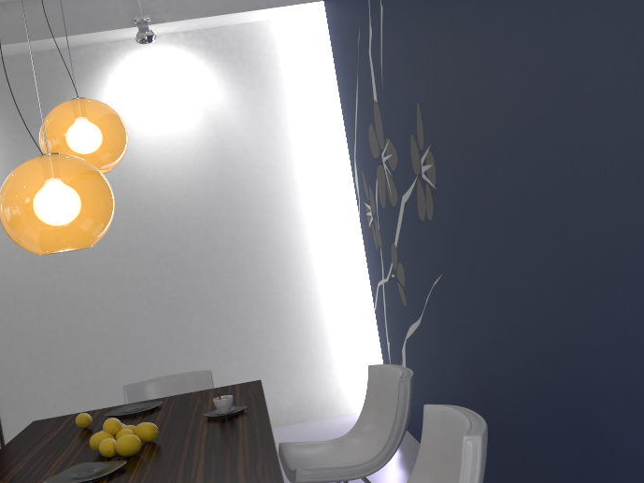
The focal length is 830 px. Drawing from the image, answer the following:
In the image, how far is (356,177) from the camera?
6161 millimetres

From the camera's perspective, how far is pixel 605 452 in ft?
8.11

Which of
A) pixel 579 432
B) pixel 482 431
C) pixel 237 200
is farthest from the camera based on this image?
pixel 237 200

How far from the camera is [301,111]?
661 cm

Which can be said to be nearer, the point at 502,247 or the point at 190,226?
the point at 502,247

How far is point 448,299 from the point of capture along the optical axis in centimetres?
405

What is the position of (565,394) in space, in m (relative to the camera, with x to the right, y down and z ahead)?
(0.80, 0.50, 2.71)

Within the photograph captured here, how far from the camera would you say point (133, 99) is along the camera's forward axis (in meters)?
6.47

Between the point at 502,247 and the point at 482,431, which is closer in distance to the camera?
the point at 482,431

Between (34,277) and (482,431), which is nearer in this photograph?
(482,431)

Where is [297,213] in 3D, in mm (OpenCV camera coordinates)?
(-194, -222, 6598)

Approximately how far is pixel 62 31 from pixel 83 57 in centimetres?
34

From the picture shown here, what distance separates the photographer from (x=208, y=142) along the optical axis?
653 cm

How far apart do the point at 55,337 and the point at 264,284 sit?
1661 millimetres

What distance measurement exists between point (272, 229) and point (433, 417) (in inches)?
153

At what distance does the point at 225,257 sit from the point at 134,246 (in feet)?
2.35

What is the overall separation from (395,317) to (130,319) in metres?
2.20

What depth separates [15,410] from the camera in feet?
20.8

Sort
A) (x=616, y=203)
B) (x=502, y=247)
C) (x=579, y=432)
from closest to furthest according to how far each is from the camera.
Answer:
(x=616, y=203), (x=579, y=432), (x=502, y=247)

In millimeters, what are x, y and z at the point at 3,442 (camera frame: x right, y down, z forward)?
(-2451, 1546, 6320)

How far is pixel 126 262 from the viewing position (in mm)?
6450

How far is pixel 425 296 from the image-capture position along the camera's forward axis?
4521 millimetres

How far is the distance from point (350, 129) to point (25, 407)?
129 inches
